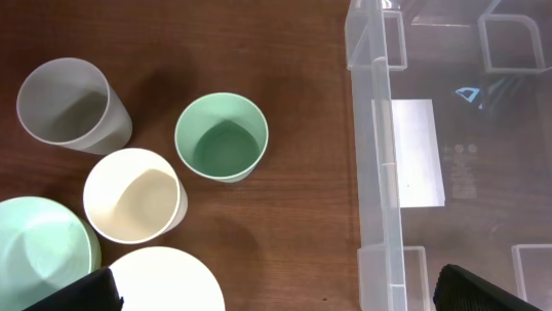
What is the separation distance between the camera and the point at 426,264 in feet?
1.141

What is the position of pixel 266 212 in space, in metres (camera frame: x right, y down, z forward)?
(-0.010, 0.061, 0.354)

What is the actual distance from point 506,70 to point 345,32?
20.4 cm

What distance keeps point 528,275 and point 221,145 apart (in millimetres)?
364

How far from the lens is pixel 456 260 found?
0.350 meters

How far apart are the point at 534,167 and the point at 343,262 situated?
0.825 feet

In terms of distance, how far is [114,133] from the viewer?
32.1 cm

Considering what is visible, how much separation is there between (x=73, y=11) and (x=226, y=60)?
191 mm

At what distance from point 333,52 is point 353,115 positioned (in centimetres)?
8.2

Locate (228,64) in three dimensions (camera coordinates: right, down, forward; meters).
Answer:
(-0.055, -0.106, 0.393)

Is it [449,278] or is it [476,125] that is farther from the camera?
[476,125]

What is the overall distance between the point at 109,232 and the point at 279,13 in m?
0.309

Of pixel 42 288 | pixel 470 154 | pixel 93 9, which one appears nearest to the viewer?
pixel 42 288

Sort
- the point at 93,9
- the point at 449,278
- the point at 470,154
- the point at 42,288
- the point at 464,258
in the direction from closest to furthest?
the point at 449,278
the point at 42,288
the point at 464,258
the point at 470,154
the point at 93,9

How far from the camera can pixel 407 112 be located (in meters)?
0.383

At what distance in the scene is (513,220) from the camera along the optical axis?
363 mm

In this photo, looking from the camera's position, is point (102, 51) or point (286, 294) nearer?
point (286, 294)

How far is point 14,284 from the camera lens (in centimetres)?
32.1

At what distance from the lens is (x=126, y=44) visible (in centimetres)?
39.3

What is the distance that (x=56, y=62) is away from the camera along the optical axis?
291 millimetres

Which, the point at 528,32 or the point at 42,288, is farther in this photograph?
the point at 528,32

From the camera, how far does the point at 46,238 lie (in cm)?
33.3

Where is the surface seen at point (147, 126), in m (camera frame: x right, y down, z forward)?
(-0.142, -0.031, 0.370)
